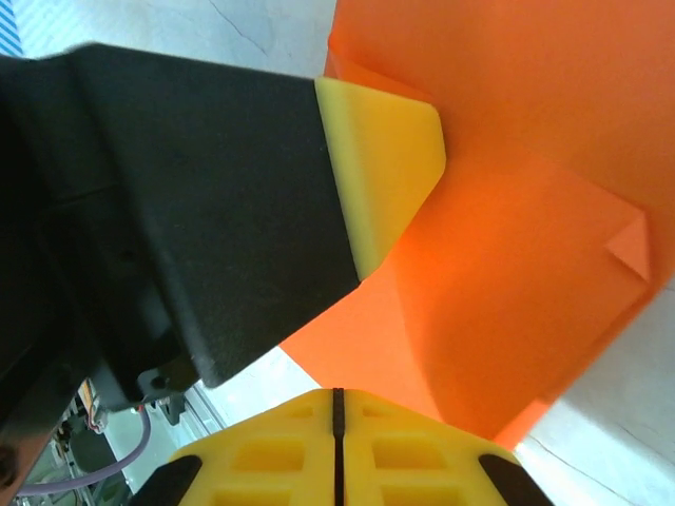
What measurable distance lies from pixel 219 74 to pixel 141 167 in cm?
1.8

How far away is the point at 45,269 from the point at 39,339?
0.01m

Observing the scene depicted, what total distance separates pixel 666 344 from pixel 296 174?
0.240ft

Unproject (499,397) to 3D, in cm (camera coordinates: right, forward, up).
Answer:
(4.2, 10.5, -3.6)

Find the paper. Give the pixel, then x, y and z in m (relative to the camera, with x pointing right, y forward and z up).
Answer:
[506,286], at (0.040, 0.095, -0.007)

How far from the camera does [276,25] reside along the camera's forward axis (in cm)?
12.9

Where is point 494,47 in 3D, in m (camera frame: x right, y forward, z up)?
(0.033, 0.083, 0.042)

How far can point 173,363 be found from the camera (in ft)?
0.26

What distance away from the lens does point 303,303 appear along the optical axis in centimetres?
7.5

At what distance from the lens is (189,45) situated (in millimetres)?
172

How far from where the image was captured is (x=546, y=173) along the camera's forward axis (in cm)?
8.2

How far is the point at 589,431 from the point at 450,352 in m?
0.04

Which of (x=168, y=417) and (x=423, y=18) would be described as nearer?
(x=423, y=18)

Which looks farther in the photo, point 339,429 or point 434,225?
point 434,225

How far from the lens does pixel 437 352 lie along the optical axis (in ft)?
0.38

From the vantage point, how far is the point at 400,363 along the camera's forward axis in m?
0.13

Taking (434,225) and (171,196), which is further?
(434,225)

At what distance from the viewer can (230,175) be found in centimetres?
6.5
